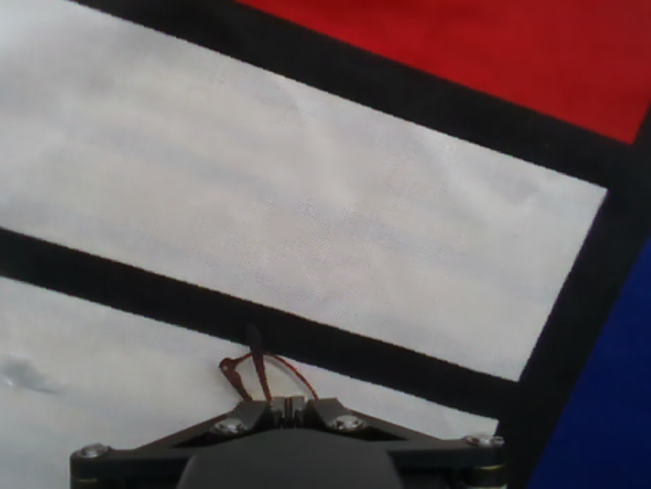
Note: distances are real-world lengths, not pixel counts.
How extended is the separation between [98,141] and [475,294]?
179 mm

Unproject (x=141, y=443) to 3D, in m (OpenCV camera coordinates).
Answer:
(-0.087, 0.094, 0.288)

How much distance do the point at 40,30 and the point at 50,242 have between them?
87 millimetres

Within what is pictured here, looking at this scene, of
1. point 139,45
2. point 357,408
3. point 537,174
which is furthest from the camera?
point 357,408

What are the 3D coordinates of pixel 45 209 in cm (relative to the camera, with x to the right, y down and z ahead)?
(-11.9, -1.5, 25.7)

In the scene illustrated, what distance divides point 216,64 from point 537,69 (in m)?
0.135

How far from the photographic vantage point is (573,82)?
26.5 centimetres

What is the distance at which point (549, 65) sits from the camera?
0.262 m

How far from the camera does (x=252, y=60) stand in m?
0.250

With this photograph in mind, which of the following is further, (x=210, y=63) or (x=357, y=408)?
(x=357, y=408)

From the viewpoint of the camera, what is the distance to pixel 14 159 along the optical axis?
0.251 m

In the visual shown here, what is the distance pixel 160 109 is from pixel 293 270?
3.53 inches

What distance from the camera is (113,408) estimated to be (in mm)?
283

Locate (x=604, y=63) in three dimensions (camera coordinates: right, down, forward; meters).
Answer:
(0.117, -0.076, 0.264)

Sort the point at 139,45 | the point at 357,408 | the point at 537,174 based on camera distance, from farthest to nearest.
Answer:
1. the point at 357,408
2. the point at 537,174
3. the point at 139,45

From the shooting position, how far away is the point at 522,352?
0.294m

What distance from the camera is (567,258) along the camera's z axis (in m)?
0.284

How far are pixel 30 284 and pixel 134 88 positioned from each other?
97mm

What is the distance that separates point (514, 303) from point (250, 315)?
4.80 inches

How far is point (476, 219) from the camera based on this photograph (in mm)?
276

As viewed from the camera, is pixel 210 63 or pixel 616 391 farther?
pixel 616 391

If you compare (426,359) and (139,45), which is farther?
(426,359)

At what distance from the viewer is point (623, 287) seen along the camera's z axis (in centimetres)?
29.0
